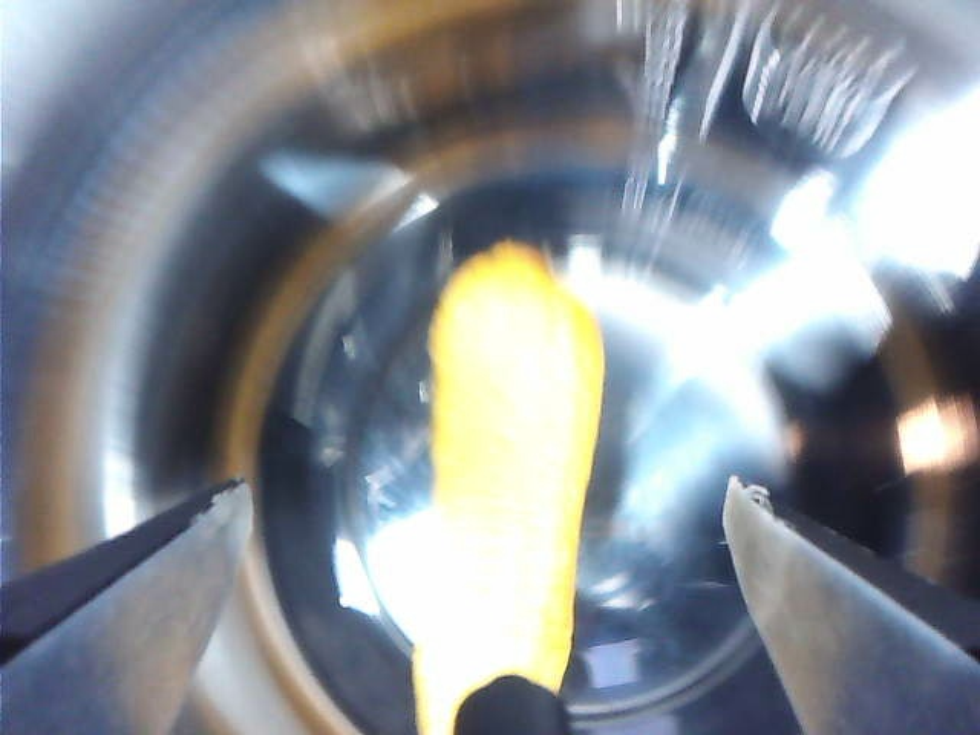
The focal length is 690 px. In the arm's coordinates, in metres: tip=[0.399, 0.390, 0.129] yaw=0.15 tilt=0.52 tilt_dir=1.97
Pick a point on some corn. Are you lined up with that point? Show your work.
Corn: pixel (513, 476)
Going straight down, the gripper lands at: (520, 489)
Gap right in the picture: about -0.003 m
Gap up in the picture: about 0.003 m
Picture right, in the arm's axes = (cos(yaw), sin(yaw)) = (cos(0.15), sin(0.15)) = (0.989, 0.149)
Picture up, in the arm's axes = (-sin(yaw), cos(yaw)) = (-0.149, 0.989)
Move = gap right * picture right + gap up * picture up = -0.003 * (0.989, 0.149) + 0.003 * (-0.149, 0.989) = (-0.003, 0.003) m
New position = tip + move = (0.399, 0.390) + (-0.003, 0.003) = (0.396, 0.393) m
Distance to move = sqrt((-0.003)^2 + 0.003^2) = 0.004 m
Lined up (within 0.02 m)? 0.004 < 0.02, so yes
